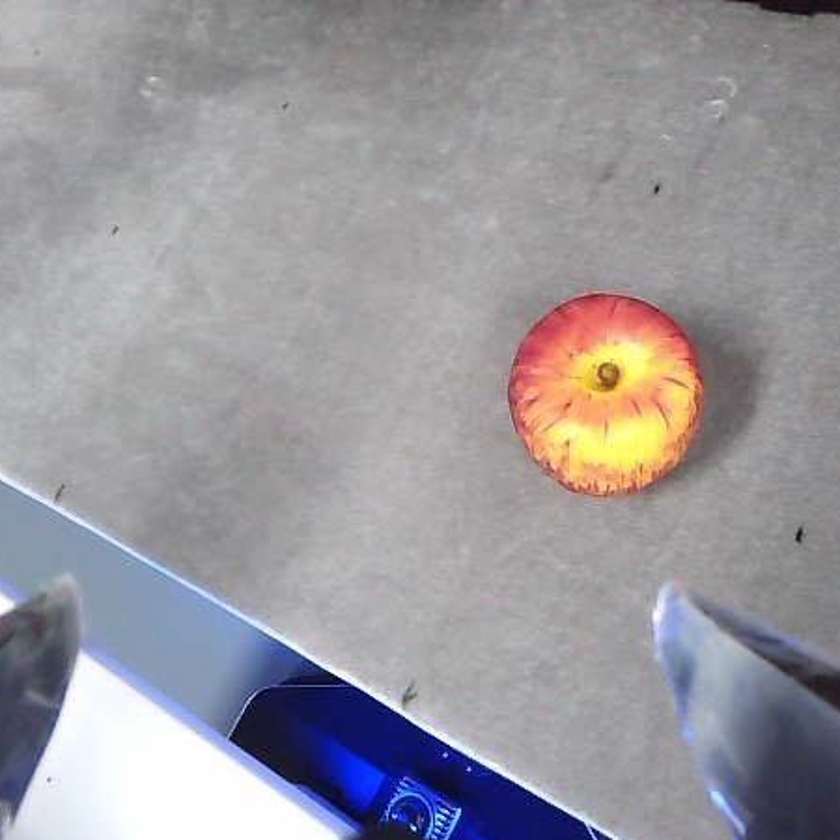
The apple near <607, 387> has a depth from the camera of 30 cm.
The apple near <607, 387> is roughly 7 cm across.
